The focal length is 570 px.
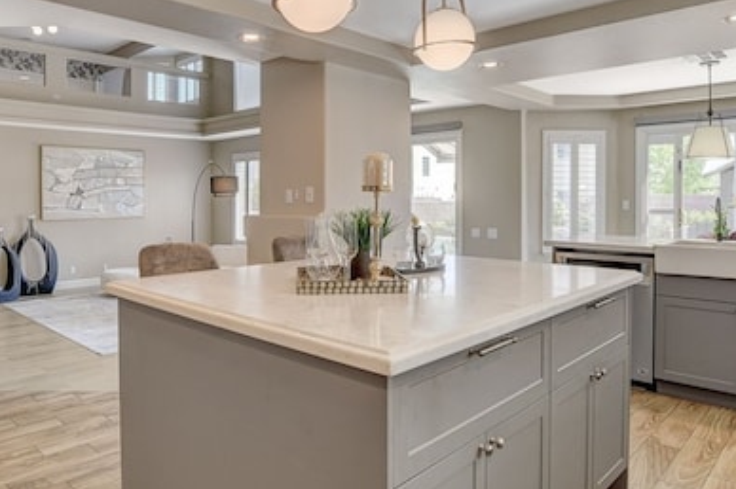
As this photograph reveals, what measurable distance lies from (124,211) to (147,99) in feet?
6.01

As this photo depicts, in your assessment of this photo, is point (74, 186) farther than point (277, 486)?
Yes

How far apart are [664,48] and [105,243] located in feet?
25.4

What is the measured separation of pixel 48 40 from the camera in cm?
852

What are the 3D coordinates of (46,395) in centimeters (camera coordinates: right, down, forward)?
(-212, 98, 366)

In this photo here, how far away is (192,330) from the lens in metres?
1.80

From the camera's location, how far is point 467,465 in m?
1.59

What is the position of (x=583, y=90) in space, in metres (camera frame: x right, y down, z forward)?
(2.43, -1.78, 6.52)

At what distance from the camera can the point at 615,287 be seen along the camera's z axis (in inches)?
89.0

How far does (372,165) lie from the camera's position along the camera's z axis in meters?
2.14

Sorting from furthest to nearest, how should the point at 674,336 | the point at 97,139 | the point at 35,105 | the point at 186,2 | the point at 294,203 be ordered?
the point at 97,139 > the point at 35,105 > the point at 294,203 > the point at 674,336 > the point at 186,2

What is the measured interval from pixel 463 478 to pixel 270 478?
52cm

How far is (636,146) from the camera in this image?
7028 mm

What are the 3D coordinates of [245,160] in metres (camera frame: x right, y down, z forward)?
(-2.10, -1.45, 9.44)

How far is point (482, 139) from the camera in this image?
7.14m

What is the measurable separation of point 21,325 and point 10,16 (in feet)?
11.3

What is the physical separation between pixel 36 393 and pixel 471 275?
9.97 ft

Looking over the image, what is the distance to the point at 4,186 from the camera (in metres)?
7.40

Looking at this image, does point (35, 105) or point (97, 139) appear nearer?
point (35, 105)

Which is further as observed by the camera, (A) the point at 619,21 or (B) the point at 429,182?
(B) the point at 429,182

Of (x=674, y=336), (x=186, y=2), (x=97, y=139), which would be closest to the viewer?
(x=186, y=2)

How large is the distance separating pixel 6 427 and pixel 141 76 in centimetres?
685

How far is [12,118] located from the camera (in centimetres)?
692
